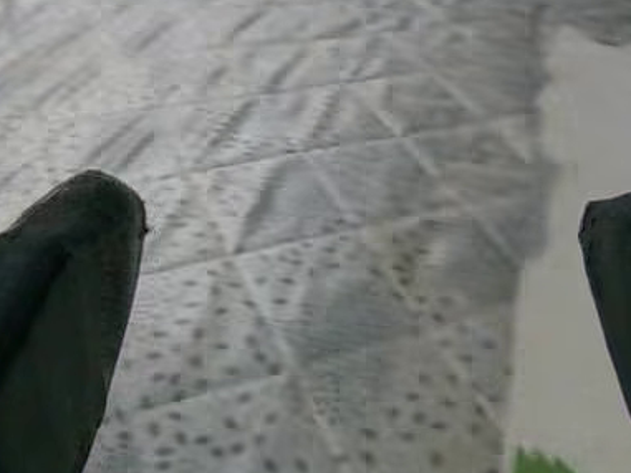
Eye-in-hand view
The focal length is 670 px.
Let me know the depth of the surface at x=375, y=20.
That's 770 millimetres.
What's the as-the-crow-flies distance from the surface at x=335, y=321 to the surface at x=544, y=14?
Roughly 578 millimetres.
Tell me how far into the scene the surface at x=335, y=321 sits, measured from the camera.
Depth: 439 millimetres.
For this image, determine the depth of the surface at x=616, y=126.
Estimated at 426 millimetres.
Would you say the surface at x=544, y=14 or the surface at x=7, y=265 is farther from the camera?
That would be the surface at x=544, y=14.
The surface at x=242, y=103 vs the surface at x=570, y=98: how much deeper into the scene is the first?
It's 98 millimetres farther away.
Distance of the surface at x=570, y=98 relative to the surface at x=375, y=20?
approx 319 millimetres
